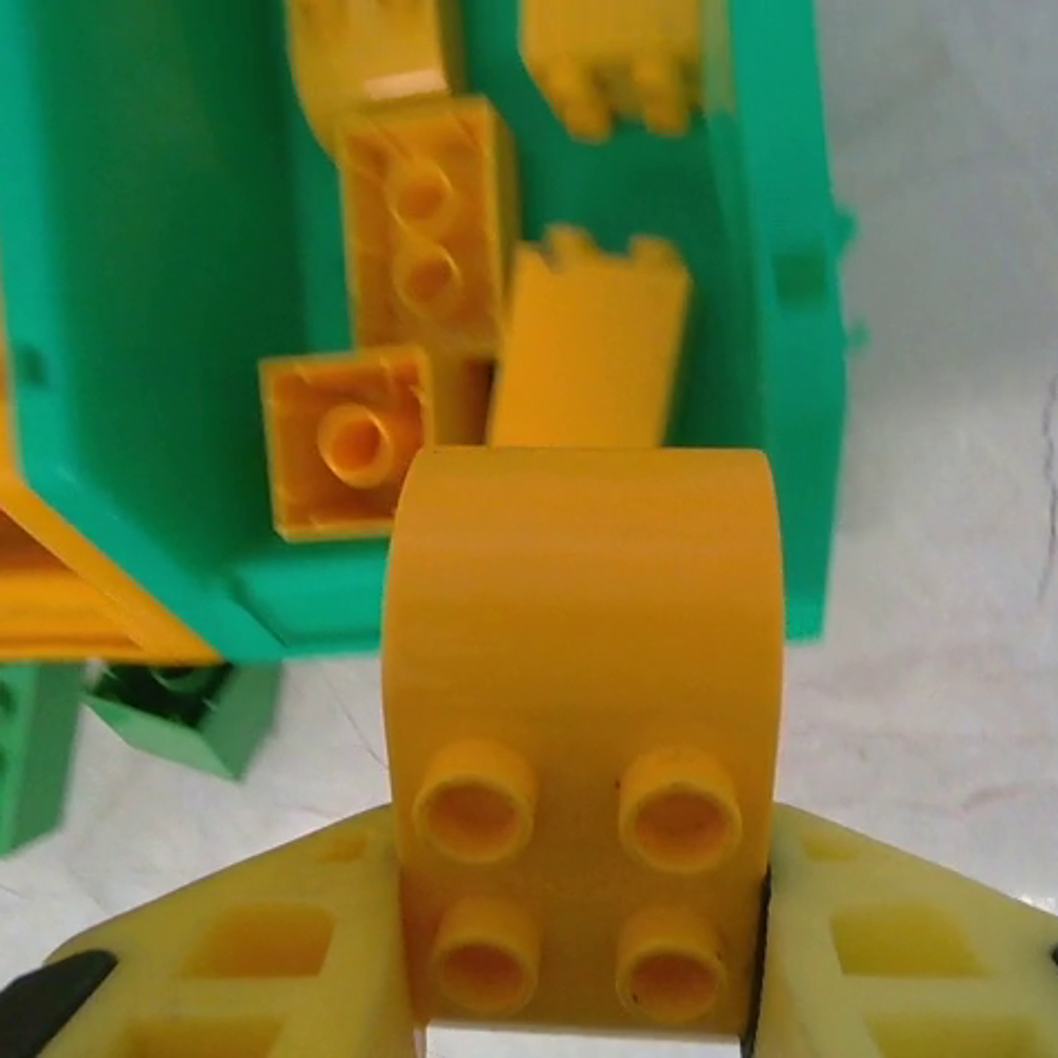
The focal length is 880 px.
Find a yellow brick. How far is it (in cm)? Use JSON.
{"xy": [583, 607], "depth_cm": 6.8}
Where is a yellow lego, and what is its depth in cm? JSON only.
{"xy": [592, 345], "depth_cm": 15.6}
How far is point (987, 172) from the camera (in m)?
0.170
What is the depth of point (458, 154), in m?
0.171
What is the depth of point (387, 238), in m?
0.178
